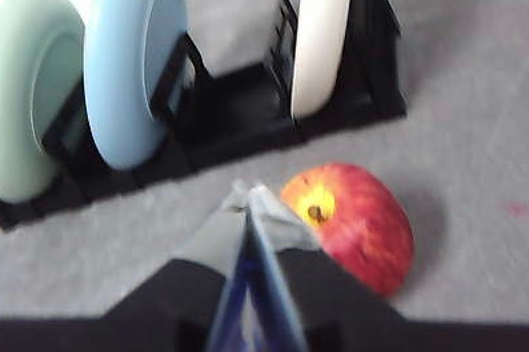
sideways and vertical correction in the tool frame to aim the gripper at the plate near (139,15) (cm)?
left: 7.6, down: 3.3

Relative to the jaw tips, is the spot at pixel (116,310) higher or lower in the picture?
lower

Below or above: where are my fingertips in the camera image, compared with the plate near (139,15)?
below

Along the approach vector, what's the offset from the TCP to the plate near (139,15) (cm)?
29.5

